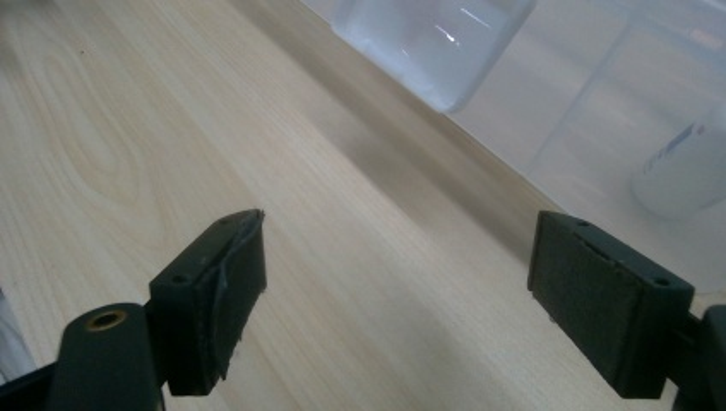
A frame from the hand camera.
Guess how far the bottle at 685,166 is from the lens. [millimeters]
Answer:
182 millimeters
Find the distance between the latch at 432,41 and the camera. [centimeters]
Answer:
13.7 centimeters
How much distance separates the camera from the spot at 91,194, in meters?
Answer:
0.182 meters
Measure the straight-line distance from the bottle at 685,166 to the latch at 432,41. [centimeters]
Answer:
14.7 centimeters
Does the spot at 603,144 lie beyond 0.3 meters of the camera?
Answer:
no
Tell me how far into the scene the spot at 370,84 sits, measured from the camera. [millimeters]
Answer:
209 millimeters
